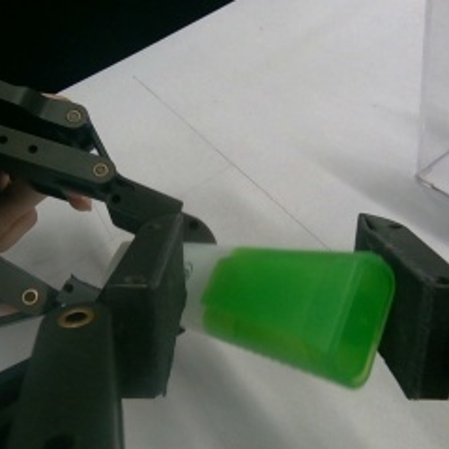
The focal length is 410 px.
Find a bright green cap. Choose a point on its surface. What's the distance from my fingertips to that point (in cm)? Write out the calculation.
Where the fingertips would meet: at (265, 247), depth ~ 11.2 cm
Bright green cap: at (292, 311), depth ~ 7.8 cm
Forward = object depth - fingertip depth = 7.8 - 11.2 = -3.4 cm
Right of the fingertips ~ 0.3 cm
Down from the fingertips ~ 1.0 cm
Straight-line distance = sqrt(forward**2 + right**2 + down**2) = sqrt((-3.4)**2 + 0.3**2 + 1.0**2) = 3.6 cm
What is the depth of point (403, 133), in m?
0.248
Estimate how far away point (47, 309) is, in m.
0.123
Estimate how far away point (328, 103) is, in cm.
29.0
